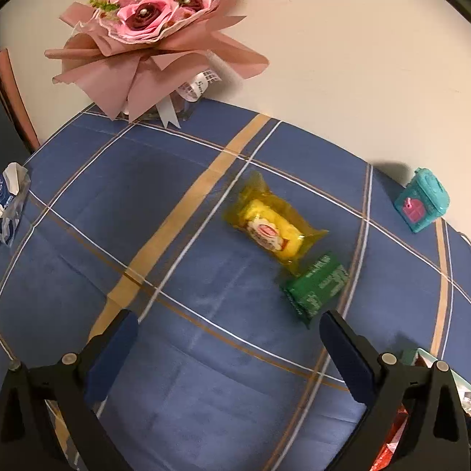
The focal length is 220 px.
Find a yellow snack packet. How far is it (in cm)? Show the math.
Pixel: (259, 213)
Edge pixels: (239, 194), (309, 248)
Apparent size = √((309 - 239)² + (248 - 194)²) = 88 px
Real size ≈ 9.7 cm
Depth = focal length × real size / apparent size = 220 × 9.7 / 88 = 24.2 cm
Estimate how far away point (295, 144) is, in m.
0.342
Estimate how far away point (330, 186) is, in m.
0.305
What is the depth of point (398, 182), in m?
0.339
